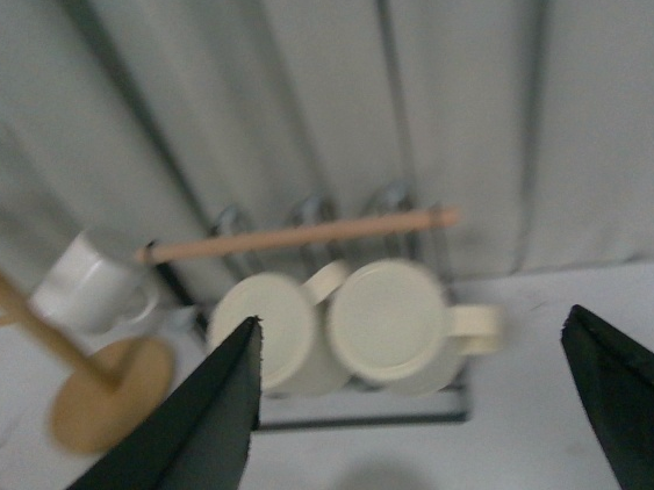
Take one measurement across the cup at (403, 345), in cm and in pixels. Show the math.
Physical size ≈ 7.4 cm
Edge pixels: (382, 385), (438, 282)
Apparent size = √((438 - 382)² + (385 - 282)²) = 117 px
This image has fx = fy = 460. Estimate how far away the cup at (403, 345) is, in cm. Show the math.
Depth = focal length × physical size / apparent size = 460 × 7.4 / 117 = 29.1 cm
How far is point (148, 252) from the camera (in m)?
0.370
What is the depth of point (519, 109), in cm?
32.6
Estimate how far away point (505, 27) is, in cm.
29.2
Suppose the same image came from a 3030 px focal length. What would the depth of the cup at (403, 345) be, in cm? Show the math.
Depth = focal length × physical size / apparent size = 3030 × 7.4 / 117 = 191.6 cm
